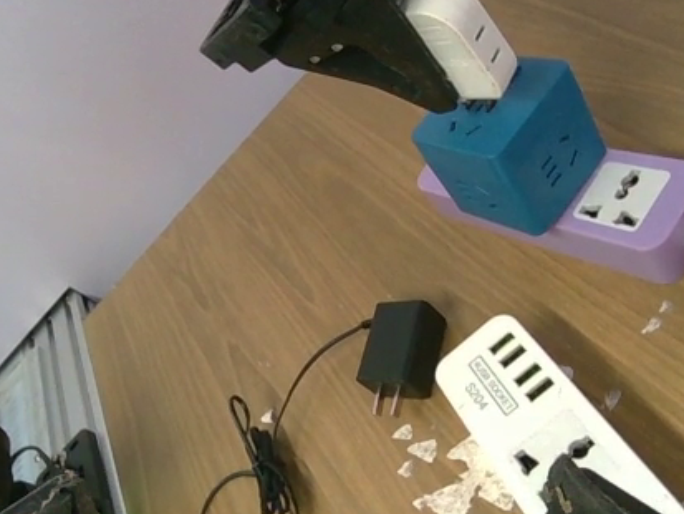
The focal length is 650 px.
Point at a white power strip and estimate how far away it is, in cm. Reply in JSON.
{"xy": [534, 402], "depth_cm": 27.9}
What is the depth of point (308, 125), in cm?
57.4
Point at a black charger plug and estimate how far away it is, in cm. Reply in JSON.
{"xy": [401, 352], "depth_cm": 34.4}
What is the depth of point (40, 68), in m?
0.579
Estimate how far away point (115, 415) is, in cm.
53.7
